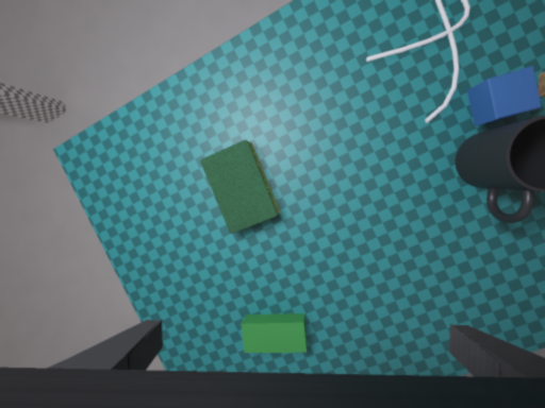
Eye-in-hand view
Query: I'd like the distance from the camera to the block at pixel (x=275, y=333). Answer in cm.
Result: 40.2 cm
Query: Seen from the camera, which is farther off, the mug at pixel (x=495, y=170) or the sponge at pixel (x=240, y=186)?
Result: the sponge
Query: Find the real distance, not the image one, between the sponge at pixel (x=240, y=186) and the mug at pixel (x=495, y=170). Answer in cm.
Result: 28.7 cm
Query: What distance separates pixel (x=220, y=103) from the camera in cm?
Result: 41.1 cm
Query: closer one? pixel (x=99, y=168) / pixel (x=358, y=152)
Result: pixel (x=358, y=152)
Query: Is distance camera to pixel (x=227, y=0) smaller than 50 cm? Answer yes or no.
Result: no
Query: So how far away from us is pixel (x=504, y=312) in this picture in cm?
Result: 38.1 cm
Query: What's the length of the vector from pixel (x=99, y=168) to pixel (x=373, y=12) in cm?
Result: 45.1 cm
